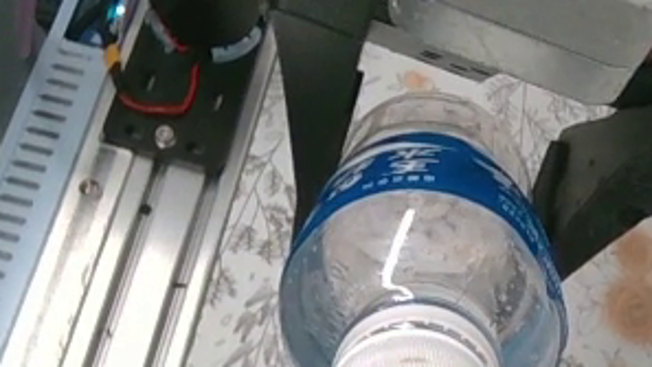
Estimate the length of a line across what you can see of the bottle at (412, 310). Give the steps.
True span ≈ 5.9 cm
Edge pixels: (288, 350), (554, 265)
Span in the image = √((554 - 288)² + (350 - 265)²) = 279 px
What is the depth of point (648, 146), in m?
0.198
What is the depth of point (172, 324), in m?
0.475
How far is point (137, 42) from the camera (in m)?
0.508
